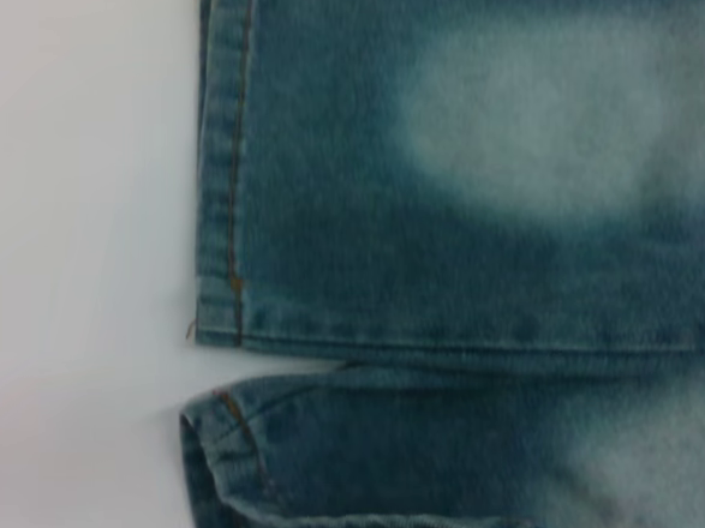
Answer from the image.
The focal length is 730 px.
Question: Range to the spot at (59, 220)? A rough figure will do. Use a full sentence.
Answer: The z-distance from the camera to the spot at (59, 220) is 29 cm.

Question: What depth would a depth sensor at the camera report for the spot at (138, 228)? A rough figure will do. Use a full sentence.
Answer: The spot at (138, 228) lies at roughly 29 cm from the camera.

Question: Verify: the spot at (118, 61) has smaller depth from the camera than the spot at (87, 389).
Answer: nope

Question: the spot at (105, 49) or the spot at (346, 423) nearer to camera
Use a full sentence.
Answer: Of the spot at (105, 49) and the spot at (346, 423), the camera is closer to the spot at (346, 423).

Question: Estimate the true distance between the spot at (59, 220) and the spot at (353, 335). A rough figure will do. Use a full sentence.
Answer: The distance from the spot at (59, 220) to the spot at (353, 335) is 13 cm.

Question: How far from the spot at (105, 49) is the spot at (118, 61)? A rough figure will do. Use a full sentence.
Answer: A straight line from the spot at (118, 61) to the spot at (105, 49) would be 1 cm long.

Question: Give the 3D distance separating the spot at (87, 389) and the spot at (346, 423). A rough figure will do. Reply in plain English.
Answer: Straight-line distance, the spot at (87, 389) to the spot at (346, 423): 10 cm.

